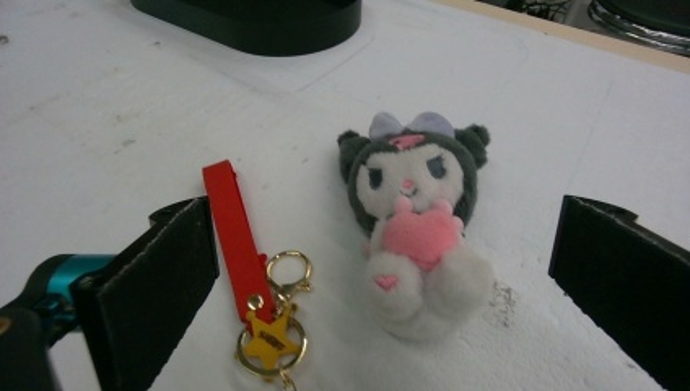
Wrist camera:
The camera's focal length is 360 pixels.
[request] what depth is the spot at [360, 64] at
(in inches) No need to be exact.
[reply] 12 in
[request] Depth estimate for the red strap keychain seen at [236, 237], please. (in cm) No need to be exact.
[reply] 19 cm
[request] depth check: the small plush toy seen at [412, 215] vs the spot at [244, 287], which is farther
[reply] the spot at [244, 287]
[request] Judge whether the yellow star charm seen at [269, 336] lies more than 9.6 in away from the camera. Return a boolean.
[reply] false
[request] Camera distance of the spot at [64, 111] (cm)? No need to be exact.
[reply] 27 cm
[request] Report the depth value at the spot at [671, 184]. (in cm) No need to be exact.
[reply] 22 cm
